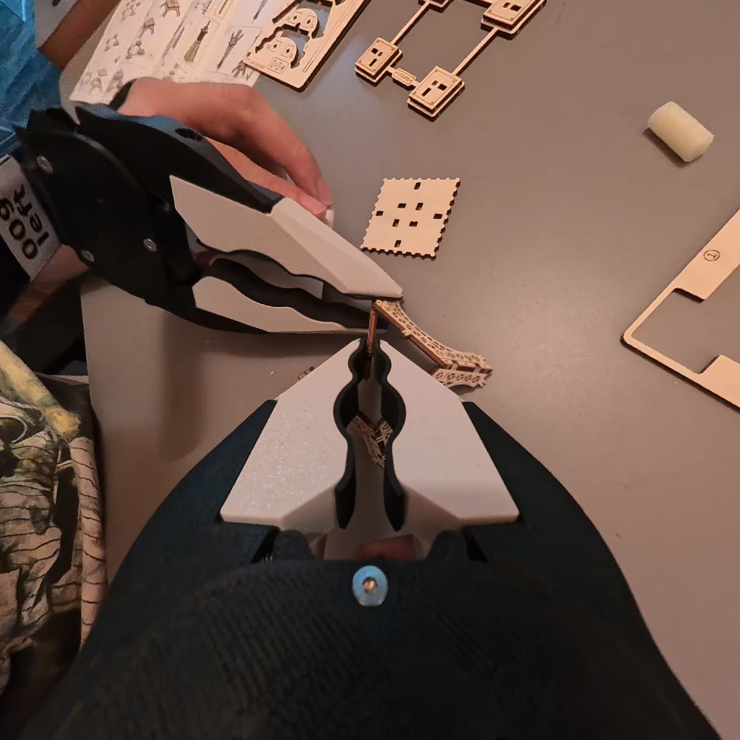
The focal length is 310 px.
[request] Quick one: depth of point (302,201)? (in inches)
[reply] 6
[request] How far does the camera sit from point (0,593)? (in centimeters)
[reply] 19
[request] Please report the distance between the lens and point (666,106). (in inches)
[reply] 5
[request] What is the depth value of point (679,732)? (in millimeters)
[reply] 39
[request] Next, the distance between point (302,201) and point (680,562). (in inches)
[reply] 8
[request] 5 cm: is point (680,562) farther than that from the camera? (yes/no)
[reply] Yes
